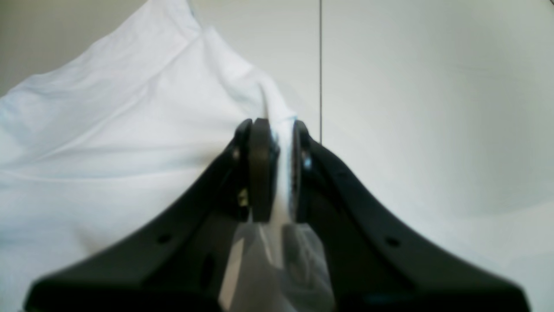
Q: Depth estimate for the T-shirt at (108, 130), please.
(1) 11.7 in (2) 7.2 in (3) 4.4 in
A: (2)
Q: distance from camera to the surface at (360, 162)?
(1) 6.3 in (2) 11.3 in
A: (1)
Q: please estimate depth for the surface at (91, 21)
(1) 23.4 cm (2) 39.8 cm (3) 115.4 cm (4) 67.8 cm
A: (1)
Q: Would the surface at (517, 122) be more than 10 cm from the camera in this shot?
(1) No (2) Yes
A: (2)
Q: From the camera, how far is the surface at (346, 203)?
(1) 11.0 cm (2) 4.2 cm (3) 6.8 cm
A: (3)
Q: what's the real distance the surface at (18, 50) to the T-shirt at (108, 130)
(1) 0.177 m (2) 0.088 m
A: (1)
